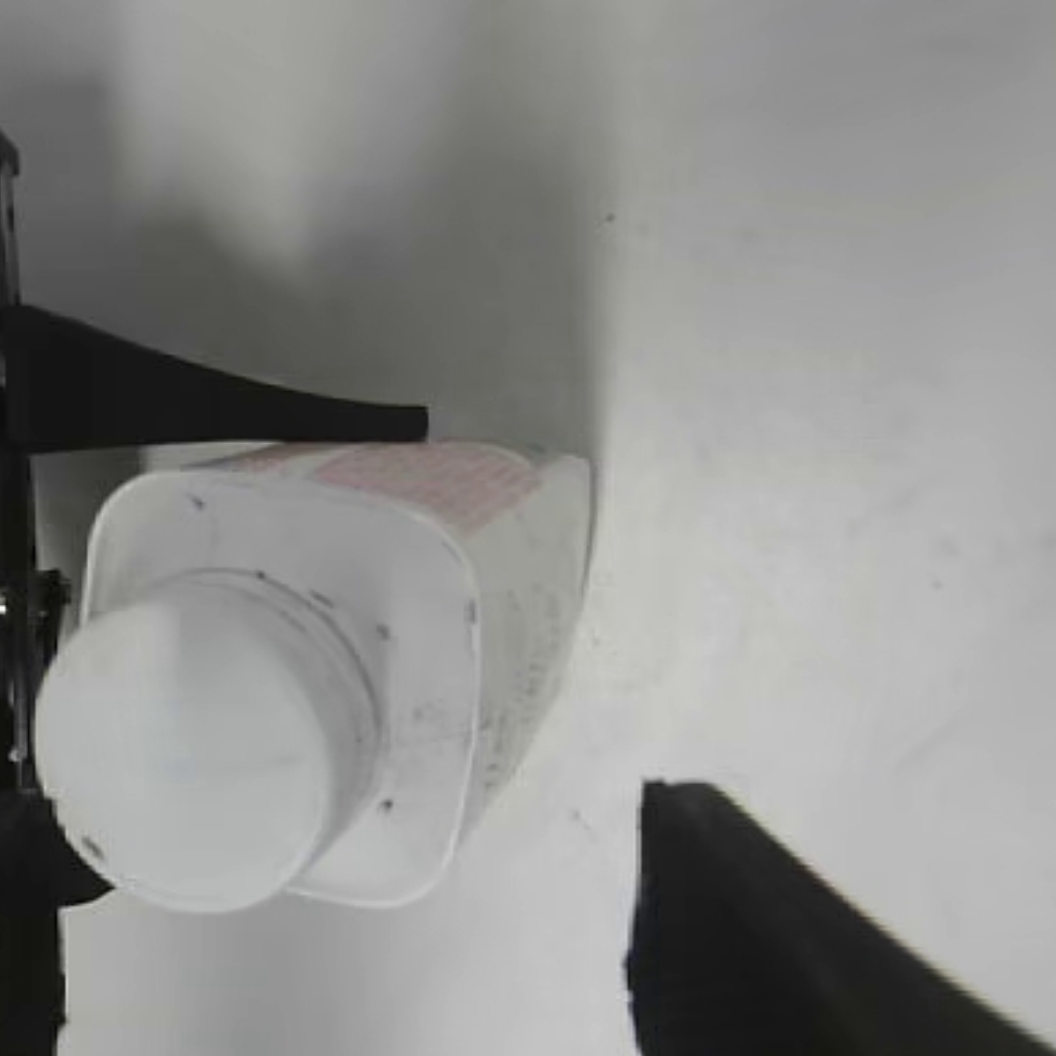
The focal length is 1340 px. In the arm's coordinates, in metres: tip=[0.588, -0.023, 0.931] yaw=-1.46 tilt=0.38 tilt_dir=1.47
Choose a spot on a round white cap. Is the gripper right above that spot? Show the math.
Round white cap: pixel (206, 721)
Going straight down, the gripper lands at: (478, 695)
Error right in the picture ≈ -0.022 m
Error up in the picture ≈ 0.005 m
Picture right, in the arm's axes = (cos(yaw), sin(yaw)) = (cos(-1.46), sin(-1.46)) = (0.111, -0.994)
Picture up, in the arm's axes = (-sin(yaw), cos(yaw)) = (0.994, 0.111)
Move = error right · picture right + error up · picture up = -0.022 · (0.111, -0.994) + 0.005 · (0.994, 0.111) = (0.003, 0.022) m
Goal = tip + move = (0.588, -0.023) + (0.003, 0.022) = (0.591, -0.001) m
Length of the move = √(0.003² + 0.022²) = 0.022 m
Lined up (within 0.02 m)? 0.022 ≥ 0.02, so no
